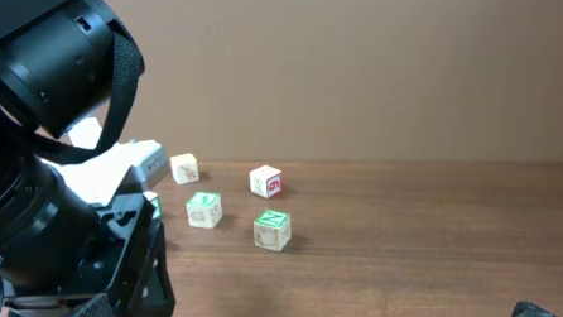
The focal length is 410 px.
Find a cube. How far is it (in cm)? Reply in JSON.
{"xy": [273, 222], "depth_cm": 42.4}
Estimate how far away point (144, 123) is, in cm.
61.9
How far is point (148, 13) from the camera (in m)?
0.552
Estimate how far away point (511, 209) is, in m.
0.506
